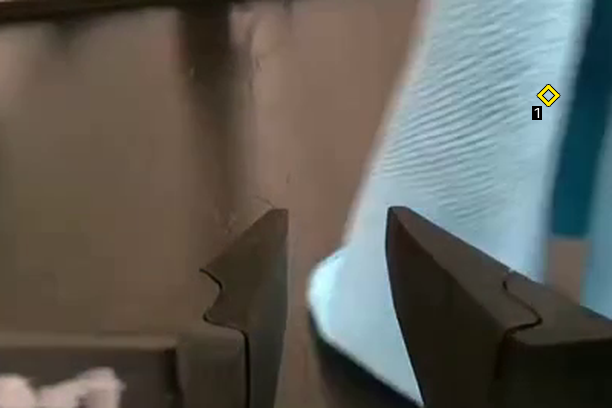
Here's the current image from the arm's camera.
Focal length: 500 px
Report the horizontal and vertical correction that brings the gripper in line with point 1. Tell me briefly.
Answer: You'd go 7.5 cm to the right and 1.3 cm up.
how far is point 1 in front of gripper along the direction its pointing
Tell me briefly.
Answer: Point 1: 6.3 cm.
